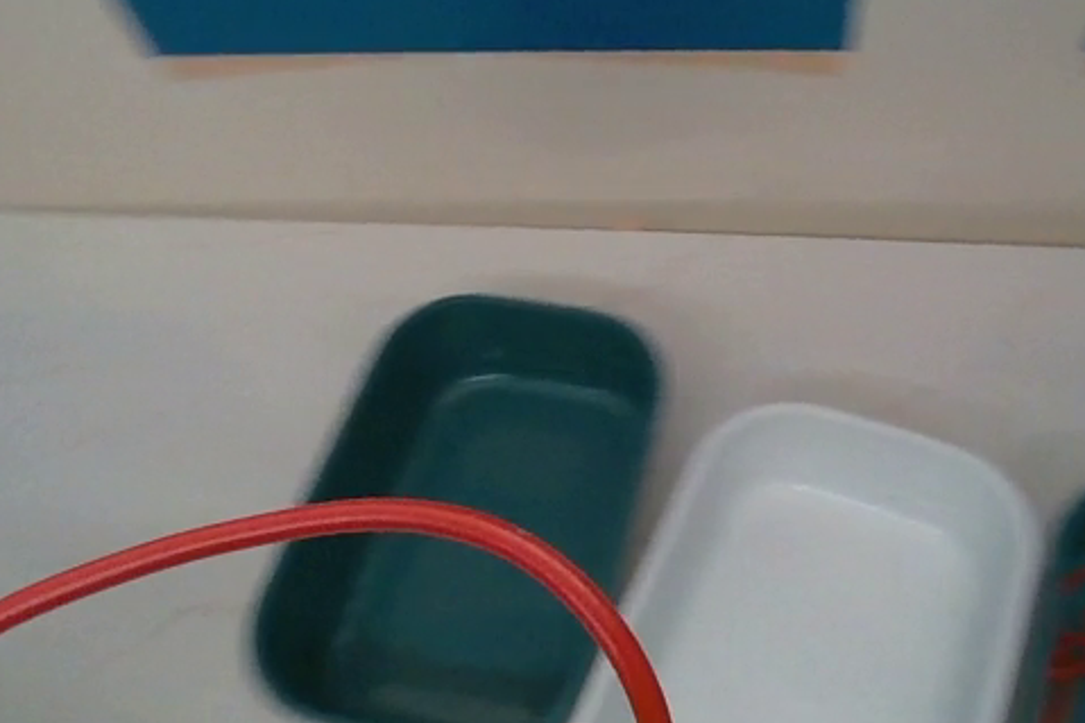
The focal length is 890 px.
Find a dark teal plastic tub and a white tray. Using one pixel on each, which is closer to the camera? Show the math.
Dark teal plastic tub: pixel (503, 406), depth ≈ 53.4 cm
White tray: pixel (830, 594), depth ≈ 46.2 cm
Compare the depths: 46.2 < 53.4
Closer to the camera: white tray
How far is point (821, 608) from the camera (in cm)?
45.9
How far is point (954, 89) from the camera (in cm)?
49.4
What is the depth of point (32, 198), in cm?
64.8
